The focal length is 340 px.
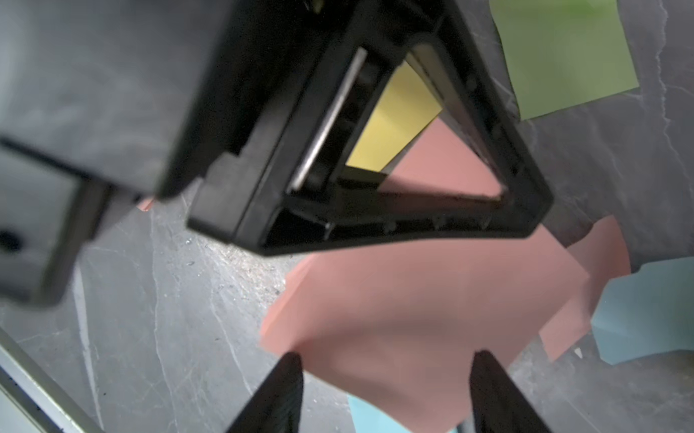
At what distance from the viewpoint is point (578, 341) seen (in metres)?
0.20

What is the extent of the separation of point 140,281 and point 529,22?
29.1 centimetres

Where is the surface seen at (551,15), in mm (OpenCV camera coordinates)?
(127, -116, 188)

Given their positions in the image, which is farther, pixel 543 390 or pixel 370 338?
pixel 543 390

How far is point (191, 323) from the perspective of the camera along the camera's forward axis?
9.21 inches

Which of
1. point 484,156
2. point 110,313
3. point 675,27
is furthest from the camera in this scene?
point 110,313

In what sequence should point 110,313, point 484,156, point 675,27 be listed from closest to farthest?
1. point 484,156
2. point 675,27
3. point 110,313

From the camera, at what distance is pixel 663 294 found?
0.18m

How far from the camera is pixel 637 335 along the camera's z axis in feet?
0.62

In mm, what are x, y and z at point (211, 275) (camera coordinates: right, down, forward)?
(-85, 33, 230)

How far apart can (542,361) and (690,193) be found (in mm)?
130

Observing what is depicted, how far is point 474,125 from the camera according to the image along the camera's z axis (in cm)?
7.6

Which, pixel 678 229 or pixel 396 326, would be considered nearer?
pixel 396 326

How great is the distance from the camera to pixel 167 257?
0.23 metres

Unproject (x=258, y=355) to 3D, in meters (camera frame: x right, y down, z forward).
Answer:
(-0.054, 0.080, 0.229)

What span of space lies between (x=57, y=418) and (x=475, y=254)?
0.954 feet

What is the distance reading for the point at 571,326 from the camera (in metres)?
0.19

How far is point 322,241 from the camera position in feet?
0.25

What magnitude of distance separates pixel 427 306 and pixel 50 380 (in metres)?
0.27

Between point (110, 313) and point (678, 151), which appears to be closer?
point (678, 151)

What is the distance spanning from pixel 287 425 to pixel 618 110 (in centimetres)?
23.0

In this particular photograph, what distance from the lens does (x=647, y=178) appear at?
188 mm

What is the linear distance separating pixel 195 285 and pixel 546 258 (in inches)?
8.13
